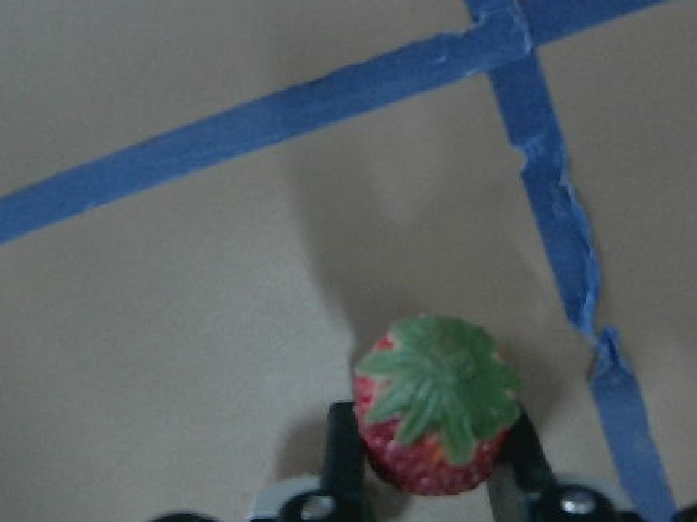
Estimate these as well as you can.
Estimate the distance between the fingertips and the strawberry.
4.2 cm
